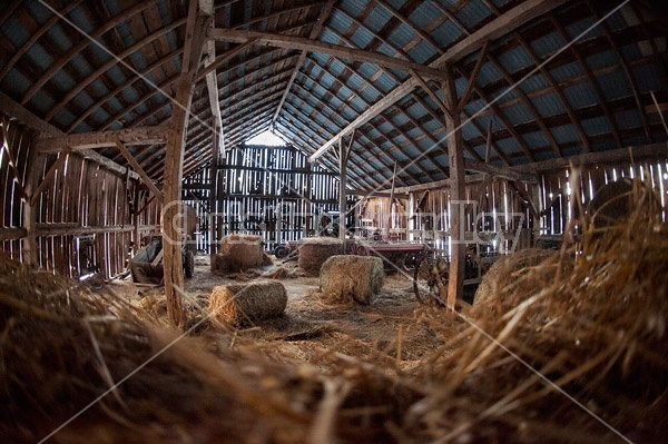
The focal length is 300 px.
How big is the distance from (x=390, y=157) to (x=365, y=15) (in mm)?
5928

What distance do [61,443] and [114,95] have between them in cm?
662

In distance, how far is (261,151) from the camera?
55.5 feet

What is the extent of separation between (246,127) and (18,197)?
1033 centimetres

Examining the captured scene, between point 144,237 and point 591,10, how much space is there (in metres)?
12.2

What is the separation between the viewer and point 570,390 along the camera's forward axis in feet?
2.15

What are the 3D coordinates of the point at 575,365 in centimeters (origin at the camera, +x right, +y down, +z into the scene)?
(53, 31, 67)

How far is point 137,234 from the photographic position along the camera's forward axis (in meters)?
9.80

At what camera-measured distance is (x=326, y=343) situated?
3.73m

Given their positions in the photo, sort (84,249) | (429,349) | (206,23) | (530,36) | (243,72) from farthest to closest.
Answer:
1. (243,72)
2. (84,249)
3. (530,36)
4. (206,23)
5. (429,349)

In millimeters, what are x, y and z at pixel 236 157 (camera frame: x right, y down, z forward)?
(-5256, -3484, 16406)

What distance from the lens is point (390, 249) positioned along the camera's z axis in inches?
362

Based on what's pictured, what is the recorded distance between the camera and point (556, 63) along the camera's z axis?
5.72 m

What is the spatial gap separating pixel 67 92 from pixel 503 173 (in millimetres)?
7975

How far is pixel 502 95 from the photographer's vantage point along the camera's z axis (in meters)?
6.57

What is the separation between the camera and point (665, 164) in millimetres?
5758

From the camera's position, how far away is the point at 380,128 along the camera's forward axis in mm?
10797

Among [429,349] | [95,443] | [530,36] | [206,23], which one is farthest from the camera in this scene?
[530,36]

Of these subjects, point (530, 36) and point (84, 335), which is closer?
point (84, 335)

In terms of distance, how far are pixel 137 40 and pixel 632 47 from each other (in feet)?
26.1

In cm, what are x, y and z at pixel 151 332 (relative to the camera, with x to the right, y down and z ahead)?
(-42, 25, 70)

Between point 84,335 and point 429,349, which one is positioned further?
point 429,349

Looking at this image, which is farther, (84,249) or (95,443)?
(84,249)
